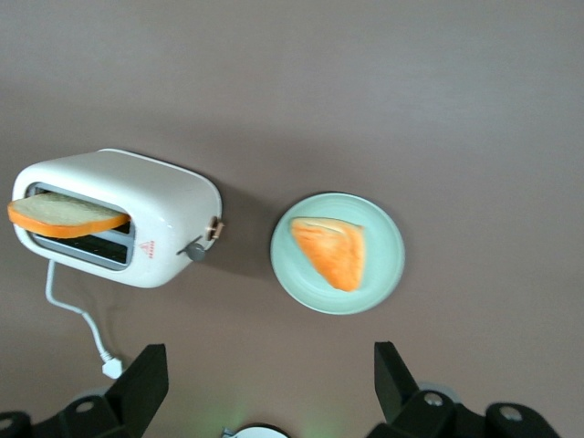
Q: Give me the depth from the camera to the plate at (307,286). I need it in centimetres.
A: About 57.5 cm from the camera.
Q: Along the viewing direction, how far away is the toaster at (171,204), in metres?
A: It's 0.430 m away.
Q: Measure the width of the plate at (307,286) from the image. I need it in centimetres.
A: It's about 20.4 cm across.
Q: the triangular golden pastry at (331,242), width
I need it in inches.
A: Just about 3.6 in.
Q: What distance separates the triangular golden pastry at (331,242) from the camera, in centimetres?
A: Around 50.9 cm.
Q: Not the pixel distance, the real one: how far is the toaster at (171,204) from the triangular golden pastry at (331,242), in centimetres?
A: Straight line: 22.5 cm.
